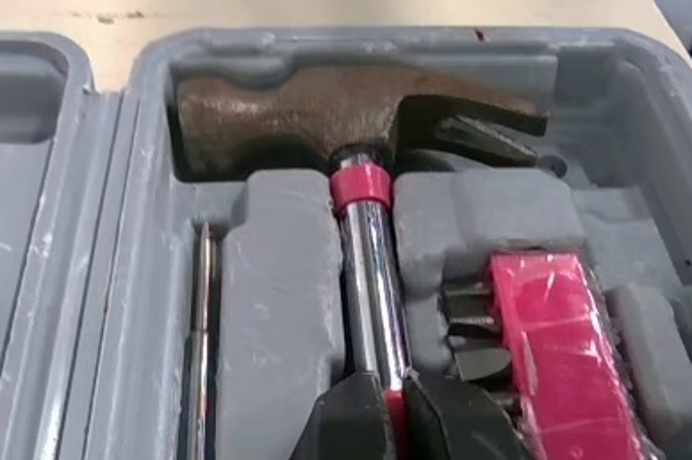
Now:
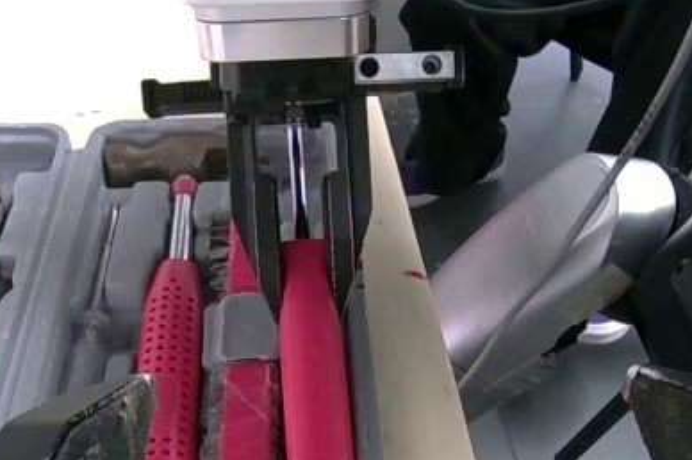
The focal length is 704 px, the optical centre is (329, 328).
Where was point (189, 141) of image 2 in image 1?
[356, 78]
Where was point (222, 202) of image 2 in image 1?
[455, 227]
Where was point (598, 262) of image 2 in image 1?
out of view
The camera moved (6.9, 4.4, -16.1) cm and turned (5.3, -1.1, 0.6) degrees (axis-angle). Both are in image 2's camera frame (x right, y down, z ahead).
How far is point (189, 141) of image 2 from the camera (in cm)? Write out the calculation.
Match in image 1: (356, 78)
Lens distortion: small
Without the rotation = (356, 78) rotated by (-5.3, 1.1, -0.6) degrees = (366, 149)
Parallax in x = 366 - 189 = 177 px
Pixels from centre = 366 - 329 = 37 px
Depth = (focal length * move right - pixels from centre * move ahead) / parallax = (704 * 6.9 - 37 * (-16.1)) / 177 = (4857.6 - (-595.7)) / 177 = 5453.3 / 177 = 30.8 cm
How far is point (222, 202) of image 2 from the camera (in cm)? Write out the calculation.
Match in image 1: (455, 227)
Lens distortion: small
Without the rotation = (455, 227) rotated by (-5.3, 1.1, -0.6) degrees = (467, 291)
Parallax in x = 467 - 222 = 245 px
Pixels from centre = 467 - 329 = 138 px
Depth = (focal length * move right - pixels from centre * move ahead) / parallax = (704 * 6.9 - 138 * (-16.1)) / 245 = (4857.6 - (-2221.8)) / 245 = 7079.4 / 245 = 28.9 cm
